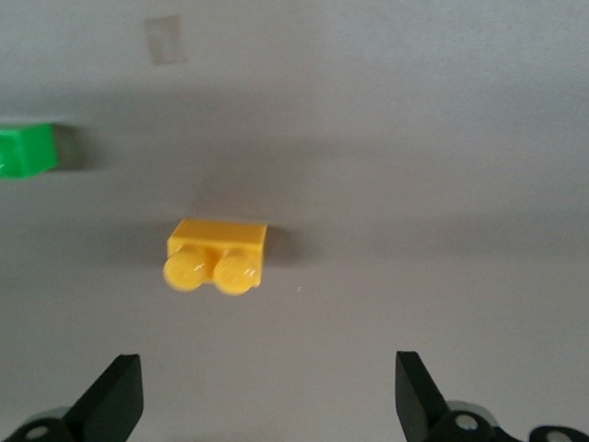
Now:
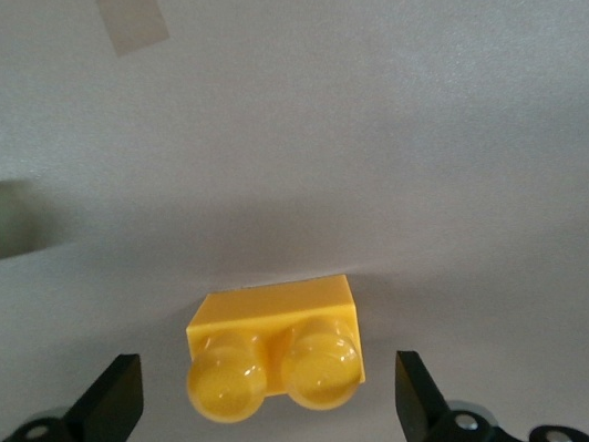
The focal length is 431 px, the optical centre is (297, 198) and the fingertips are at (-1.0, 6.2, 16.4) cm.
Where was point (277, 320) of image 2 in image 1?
[218, 244]
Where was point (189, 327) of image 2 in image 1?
[170, 238]
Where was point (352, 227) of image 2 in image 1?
[277, 198]
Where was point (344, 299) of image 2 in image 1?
[258, 241]
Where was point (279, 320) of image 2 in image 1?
[219, 244]
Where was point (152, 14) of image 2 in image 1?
[179, 46]
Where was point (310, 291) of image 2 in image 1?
[241, 231]
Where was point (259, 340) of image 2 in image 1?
[206, 252]
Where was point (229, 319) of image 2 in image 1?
[192, 237]
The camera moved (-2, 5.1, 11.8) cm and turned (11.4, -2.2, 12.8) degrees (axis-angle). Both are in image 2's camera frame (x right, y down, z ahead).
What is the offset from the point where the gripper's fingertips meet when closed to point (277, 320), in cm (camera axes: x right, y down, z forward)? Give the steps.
Same point in image 1: (218, 244)
Lens distortion: small
Without the rotation = (218, 244) rotated by (-11.4, 2.2, -12.8) degrees = (254, 348)
Parallax in y = 348 - 320 = 28 px
Pixels from centre = 348 - 198 = 150 px
Depth = (focal length * move down - pixels from centre * move ahead) / parallax = (431 * 5.1 - 150 * 11.8) / 28 = (2198.1 - 1770) / 28 = 428.1 / 28 = 15.3 cm
Right of the camera = (x - centre x) * depth / focal length = (277 - 297) * 15.3 / 431 = -0.7 cm
Down from the camera = (y - centre y) * depth / focal length = (320 - 198) * 15.3 / 431 = 4.3 cm
From the fingertips = (right, down, depth) - fingertips = (-0.7, 4.3, 15.3) - (-1.0, 6.2, 16.4) = (0.3, -1.9, -1.1) cm
Would closing now pinch that exact spot? no
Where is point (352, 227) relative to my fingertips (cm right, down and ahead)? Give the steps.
Same point in image 1: (277, 198)
Lens distortion: small
Without the rotation = (277, 198) rotated by (-11.4, 2.2, -12.8) degrees = (303, 287)
Parallax in y = 287 - 227 = 60 px
Pixels from centre = 287 - 198 = 89 px
Depth = (focal length * move down - pixels from centre * move ahead) / parallax = (431 * 5.1 - 89 * 11.8) / 60 = (2198.1 - 1050.2) / 60 = 1147.9 / 60 = 19.1 cm
Right of the camera = (x - centre x) * depth / focal length = (352 - 297) * 19.1 / 431 = 2.4 cm
Down from the camera = (y - centre y) * depth / focal length = (227 - 198) * 19.1 / 431 = 1.3 cm
From the fingertips = (right, down, depth) - fingertips = (2.4, 1.3, 19.1) - (-1.0, 6.2, 16.4) = (3.4, -4.9, 2.7) cm
Would closing now pinch that exact spot? no
